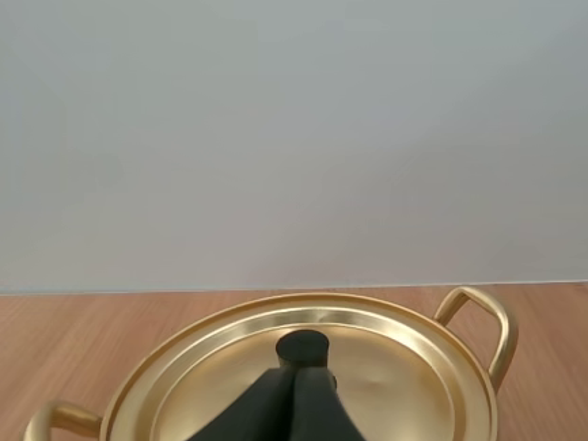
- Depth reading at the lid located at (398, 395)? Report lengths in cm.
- Looks like 22.9 centimetres.
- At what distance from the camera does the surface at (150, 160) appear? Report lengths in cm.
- Somewhere near 41.6 centimetres.
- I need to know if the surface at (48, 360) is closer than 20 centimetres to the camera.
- No.
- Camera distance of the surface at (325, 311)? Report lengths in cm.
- I'd estimate 29.3 centimetres.
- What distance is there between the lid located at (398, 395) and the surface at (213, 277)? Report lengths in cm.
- They're about 25.7 centimetres apart.
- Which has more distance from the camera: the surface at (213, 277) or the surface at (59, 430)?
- The surface at (213, 277), by depth.
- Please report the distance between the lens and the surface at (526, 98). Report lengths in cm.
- 36.9 centimetres.
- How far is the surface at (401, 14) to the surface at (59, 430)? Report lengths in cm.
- Looks like 33.8 centimetres.
